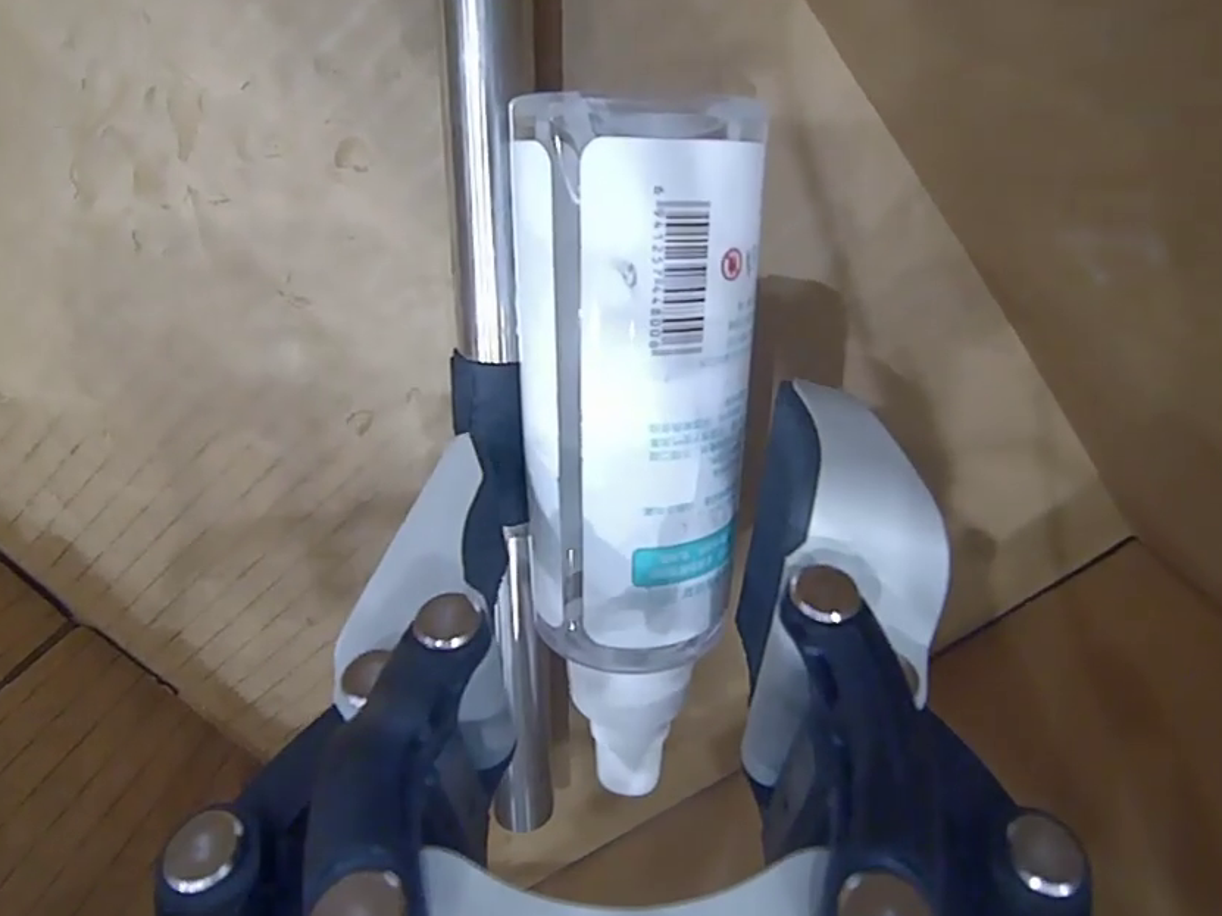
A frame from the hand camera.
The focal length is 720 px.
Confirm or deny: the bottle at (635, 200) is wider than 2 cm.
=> Yes
